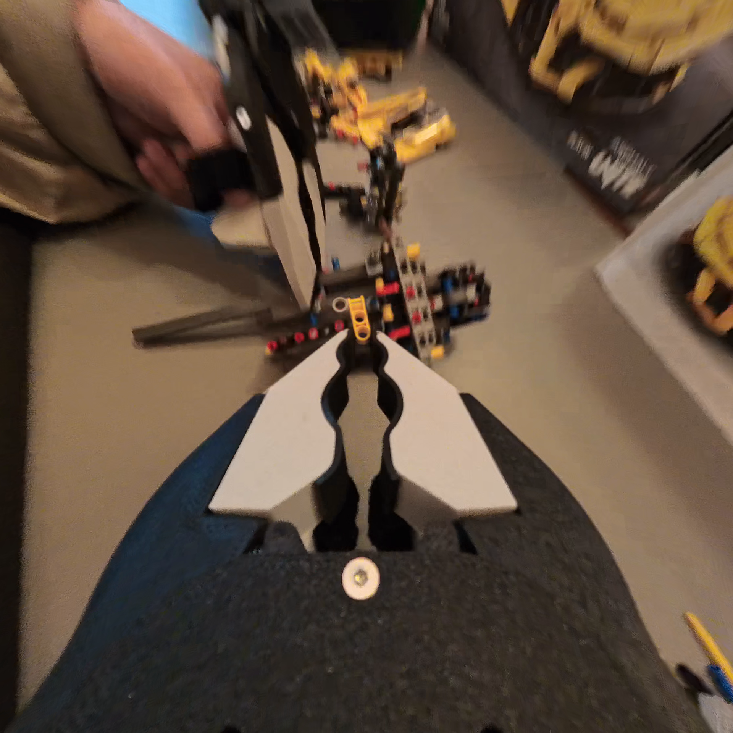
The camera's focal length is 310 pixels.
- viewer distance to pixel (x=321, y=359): 4 inches
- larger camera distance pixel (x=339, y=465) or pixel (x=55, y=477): pixel (x=55, y=477)
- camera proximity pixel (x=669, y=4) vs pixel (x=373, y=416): pixel (x=373, y=416)
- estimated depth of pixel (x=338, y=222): 11 inches
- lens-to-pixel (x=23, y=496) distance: 6 inches
